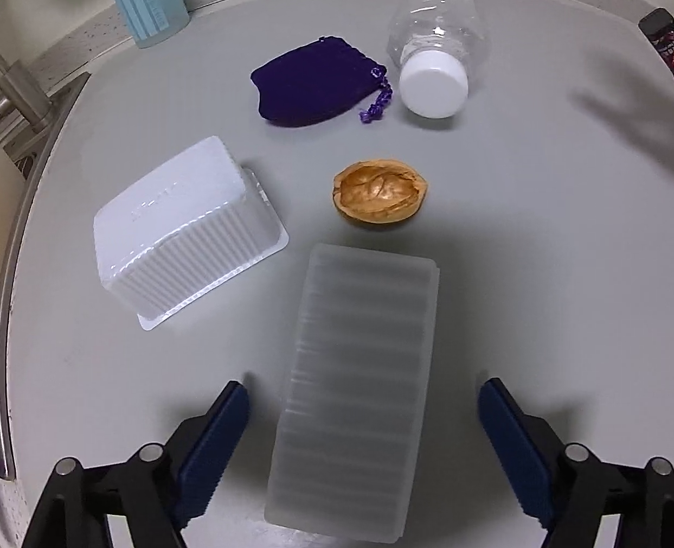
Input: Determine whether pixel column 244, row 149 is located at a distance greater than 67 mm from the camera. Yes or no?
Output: Yes
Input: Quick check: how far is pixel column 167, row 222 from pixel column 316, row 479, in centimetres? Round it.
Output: Roughly 11 cm
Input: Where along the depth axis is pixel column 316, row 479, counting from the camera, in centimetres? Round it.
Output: Roughly 10 cm
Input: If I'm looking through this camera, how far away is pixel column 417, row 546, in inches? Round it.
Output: Roughly 4 in
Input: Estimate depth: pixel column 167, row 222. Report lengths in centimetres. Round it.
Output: Roughly 11 cm
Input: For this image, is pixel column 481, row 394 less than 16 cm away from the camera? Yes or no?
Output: Yes
